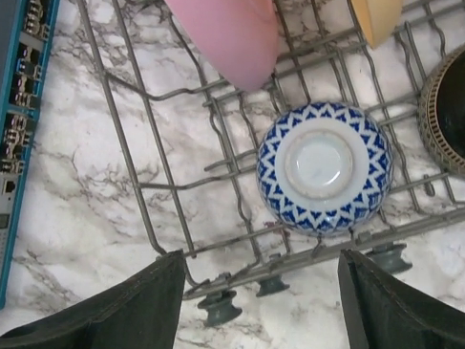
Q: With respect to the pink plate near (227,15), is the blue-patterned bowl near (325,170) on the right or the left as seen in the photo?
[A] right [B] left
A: [A]
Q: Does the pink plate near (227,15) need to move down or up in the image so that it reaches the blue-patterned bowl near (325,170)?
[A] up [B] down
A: [B]
